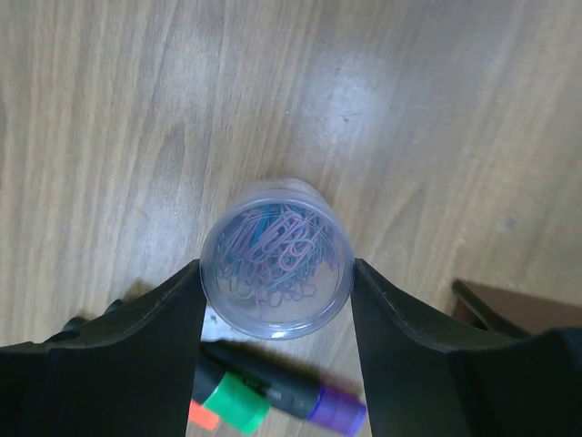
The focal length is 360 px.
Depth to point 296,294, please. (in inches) Roughly 5.9 in.
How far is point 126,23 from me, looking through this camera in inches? Point 126,23 sits about 6.9 in away.
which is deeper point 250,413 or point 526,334 Point 250,413, it's more distant.
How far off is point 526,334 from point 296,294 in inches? roughly 4.1 in
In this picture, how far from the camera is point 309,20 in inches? Close to 7.0 in.
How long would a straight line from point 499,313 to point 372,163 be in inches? 3.9 in or so.
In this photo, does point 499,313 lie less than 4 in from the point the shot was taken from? no
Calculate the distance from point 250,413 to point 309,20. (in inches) roughly 8.3 in
